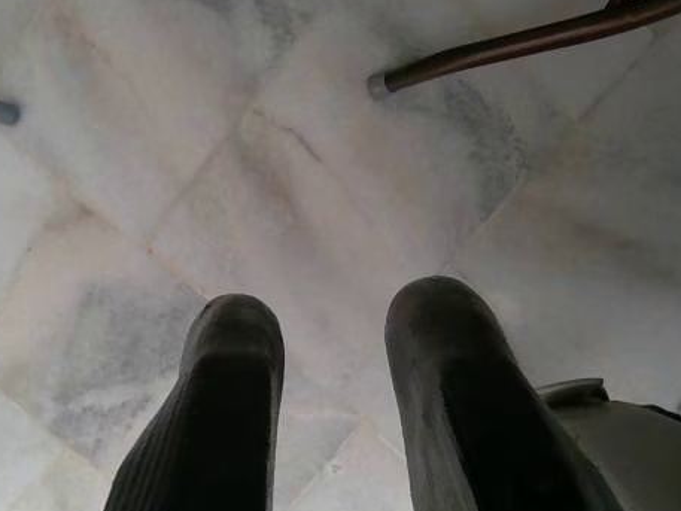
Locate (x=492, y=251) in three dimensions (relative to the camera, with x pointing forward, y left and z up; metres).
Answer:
(0.673, -0.162, 0.004)

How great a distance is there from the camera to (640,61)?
2.185ft

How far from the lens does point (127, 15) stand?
72.3 cm

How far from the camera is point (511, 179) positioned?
67.4 centimetres

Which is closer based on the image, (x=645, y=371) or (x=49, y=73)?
(x=645, y=371)

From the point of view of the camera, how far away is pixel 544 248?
668 millimetres

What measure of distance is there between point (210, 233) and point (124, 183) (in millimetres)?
123

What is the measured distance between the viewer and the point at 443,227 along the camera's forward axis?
67.8 centimetres

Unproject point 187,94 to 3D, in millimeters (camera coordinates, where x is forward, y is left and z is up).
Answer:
(713, 180, 187)

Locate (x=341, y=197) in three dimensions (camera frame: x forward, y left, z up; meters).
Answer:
(0.690, 0.000, 0.064)

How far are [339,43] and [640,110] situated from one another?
32.5 cm

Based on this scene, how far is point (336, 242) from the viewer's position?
68.8 cm

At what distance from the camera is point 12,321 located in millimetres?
722

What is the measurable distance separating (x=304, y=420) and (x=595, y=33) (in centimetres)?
47.3

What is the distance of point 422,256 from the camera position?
0.679 m

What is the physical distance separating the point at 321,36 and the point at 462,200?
0.795 ft

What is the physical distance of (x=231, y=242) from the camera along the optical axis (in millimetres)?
699

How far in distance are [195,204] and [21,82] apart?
0.274 metres

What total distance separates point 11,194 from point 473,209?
0.552 metres
